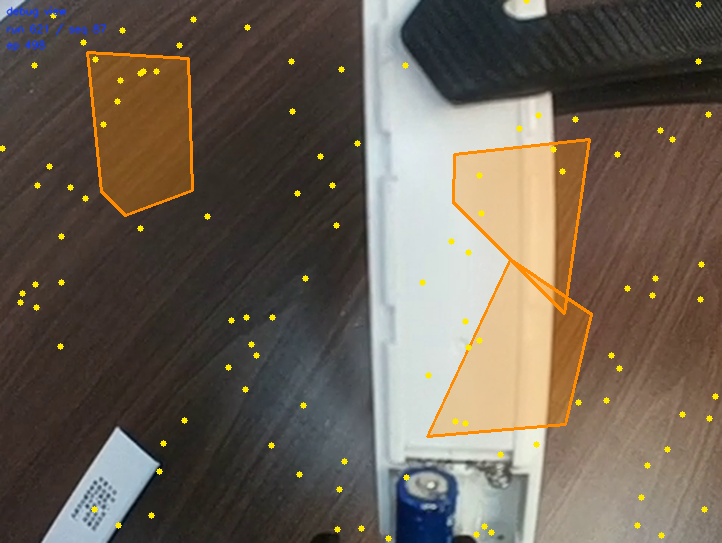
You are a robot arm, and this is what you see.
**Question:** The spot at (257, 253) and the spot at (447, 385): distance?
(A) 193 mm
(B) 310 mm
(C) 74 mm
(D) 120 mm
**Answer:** A

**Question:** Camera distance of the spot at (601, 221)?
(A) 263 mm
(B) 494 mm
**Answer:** A

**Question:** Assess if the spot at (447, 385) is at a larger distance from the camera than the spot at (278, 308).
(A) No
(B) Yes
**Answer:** A

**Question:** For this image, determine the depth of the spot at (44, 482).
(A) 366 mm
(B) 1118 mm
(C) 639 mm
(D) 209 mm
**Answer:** D

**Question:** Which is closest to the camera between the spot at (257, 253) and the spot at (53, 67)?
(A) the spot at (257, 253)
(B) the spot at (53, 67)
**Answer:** A

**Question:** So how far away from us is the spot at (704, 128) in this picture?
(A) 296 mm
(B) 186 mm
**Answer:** A

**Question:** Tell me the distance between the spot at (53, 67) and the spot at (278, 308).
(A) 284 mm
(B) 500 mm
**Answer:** A

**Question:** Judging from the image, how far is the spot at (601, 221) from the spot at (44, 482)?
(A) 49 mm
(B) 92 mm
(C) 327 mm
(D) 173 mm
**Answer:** C

